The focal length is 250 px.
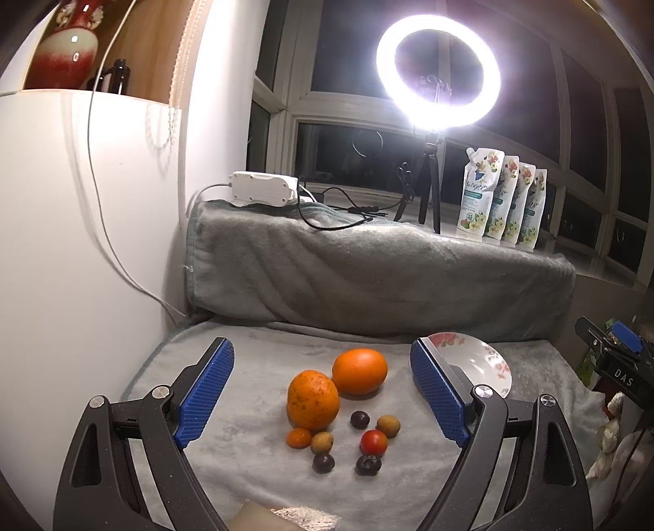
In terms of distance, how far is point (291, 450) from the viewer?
0.754ft

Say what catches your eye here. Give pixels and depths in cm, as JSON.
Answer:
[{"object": "grey blanket", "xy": [254, 469], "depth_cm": 19.7}]

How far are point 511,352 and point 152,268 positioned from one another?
2.243ft

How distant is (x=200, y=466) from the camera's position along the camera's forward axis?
0.183 m

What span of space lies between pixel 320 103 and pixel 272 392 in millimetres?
1082

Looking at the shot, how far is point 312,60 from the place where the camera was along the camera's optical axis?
0.824 meters

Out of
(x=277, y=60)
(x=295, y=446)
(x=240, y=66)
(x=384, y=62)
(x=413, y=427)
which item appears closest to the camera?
(x=295, y=446)

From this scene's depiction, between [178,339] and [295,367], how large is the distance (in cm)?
20.7

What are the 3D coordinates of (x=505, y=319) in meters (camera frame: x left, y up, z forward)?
(-0.375, -0.098, 0.410)

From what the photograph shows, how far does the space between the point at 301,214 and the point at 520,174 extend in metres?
0.593

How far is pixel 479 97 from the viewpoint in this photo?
1.104 feet

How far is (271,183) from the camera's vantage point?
38.6 centimetres

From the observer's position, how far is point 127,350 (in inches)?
10.51

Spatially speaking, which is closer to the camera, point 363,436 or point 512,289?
point 363,436

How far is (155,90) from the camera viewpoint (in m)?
0.235

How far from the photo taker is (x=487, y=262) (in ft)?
1.211

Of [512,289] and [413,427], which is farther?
[512,289]

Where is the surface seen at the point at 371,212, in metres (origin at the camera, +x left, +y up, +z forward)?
(-0.107, 0.129, 0.534)
